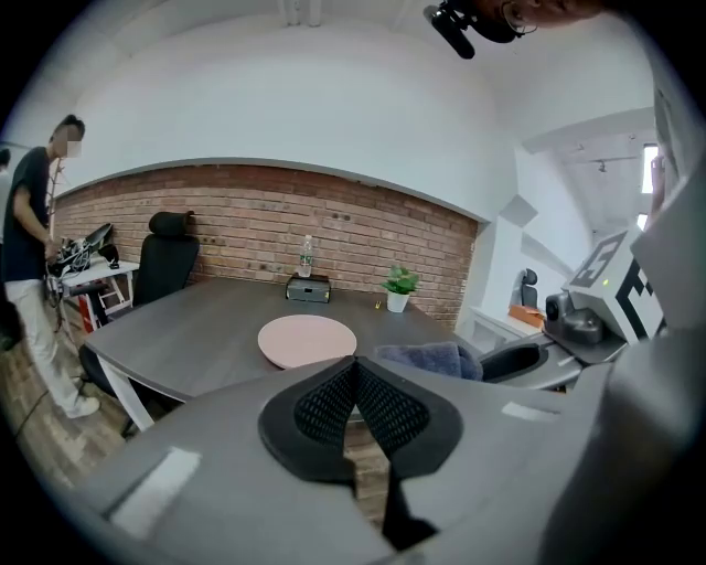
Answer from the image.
Operator: how far away is the spot at pixel <414, 184> from the camera in this shot
Reply in plain English.
Robot: I'd estimate 847 millimeters.
Operator: Is the spot at pixel <458, 368> or the spot at pixel <407, 252> the nearer one? Reply in plain English.
Robot: That would be the spot at pixel <458, 368>.
Operator: How do the spot at pixel <502, 295> and the spot at pixel <231, 324> compare, which is closer to the camera? Reply in plain English.
Robot: The spot at pixel <231, 324> is in front.
Operator: Let me know the depth of the spot at pixel <393, 283>. Reply in plain English.
Robot: It's 766 millimeters away.
Operator: In this picture, how far from the camera is the spot at pixel <388, 132>? Reply in plain English.
Robot: 751 millimeters, roughly.
Operator: how far is it the spot at pixel <388, 132> to the spot at pixel <458, 368>
Reply in plain English.
Robot: Roughly 1111 millimeters in a straight line.
Operator: Please compute the straight-line distance between the spot at pixel <502, 295> and the spot at pixel <393, 283>. Reply in plain English.
Robot: About 1088 millimeters.
